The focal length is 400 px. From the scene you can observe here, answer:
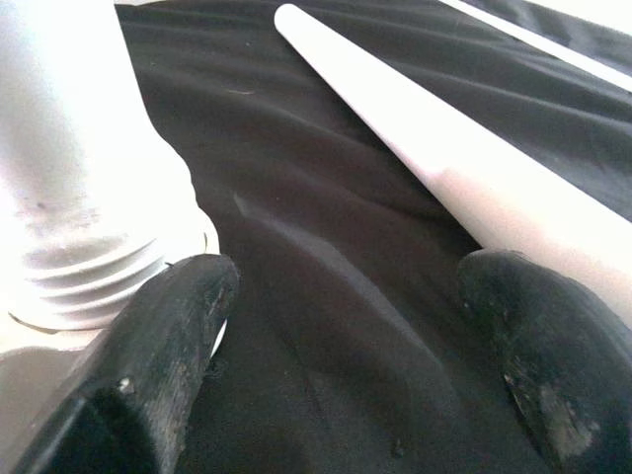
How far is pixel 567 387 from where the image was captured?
0.064 m

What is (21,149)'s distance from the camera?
6.7 centimetres

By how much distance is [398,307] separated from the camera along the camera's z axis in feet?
0.450

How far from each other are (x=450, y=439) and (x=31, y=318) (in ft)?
0.350

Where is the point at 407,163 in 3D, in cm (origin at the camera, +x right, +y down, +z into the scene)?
(4.1, -3.0, 17.7)

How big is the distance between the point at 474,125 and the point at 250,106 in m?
0.135

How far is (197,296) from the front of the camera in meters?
0.077

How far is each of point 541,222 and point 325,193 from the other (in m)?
0.091

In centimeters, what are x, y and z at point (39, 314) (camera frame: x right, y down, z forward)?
(-6.1, 1.8, 8.8)

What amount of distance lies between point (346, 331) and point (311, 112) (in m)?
0.161

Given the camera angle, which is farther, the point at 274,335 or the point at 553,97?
the point at 553,97

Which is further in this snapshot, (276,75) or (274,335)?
(276,75)

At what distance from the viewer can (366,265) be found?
15.3cm

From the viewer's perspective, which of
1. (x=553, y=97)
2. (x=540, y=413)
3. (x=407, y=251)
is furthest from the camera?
(x=553, y=97)

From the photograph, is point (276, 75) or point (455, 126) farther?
point (276, 75)

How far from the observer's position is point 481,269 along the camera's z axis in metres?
0.091

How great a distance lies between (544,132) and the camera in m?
0.230

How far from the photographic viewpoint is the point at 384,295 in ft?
0.462

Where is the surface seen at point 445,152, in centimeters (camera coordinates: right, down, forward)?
(5.1, -3.1, 15.6)

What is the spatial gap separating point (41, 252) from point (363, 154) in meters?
0.156

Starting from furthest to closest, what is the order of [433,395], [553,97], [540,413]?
[553,97]
[433,395]
[540,413]

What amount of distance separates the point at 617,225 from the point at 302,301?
0.096 metres

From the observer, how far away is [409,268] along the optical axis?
0.497 ft
